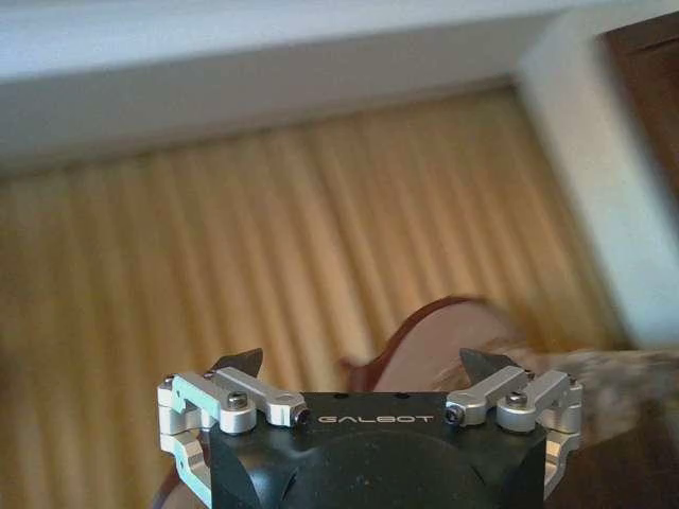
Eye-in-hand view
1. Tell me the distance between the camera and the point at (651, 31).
1.40 meters.
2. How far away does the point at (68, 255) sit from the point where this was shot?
1.53 meters.
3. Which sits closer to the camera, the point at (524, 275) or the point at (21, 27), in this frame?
The point at (21, 27).
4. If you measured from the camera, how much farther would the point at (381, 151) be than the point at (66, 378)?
0.44 meters.
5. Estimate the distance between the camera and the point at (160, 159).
1.69 meters.
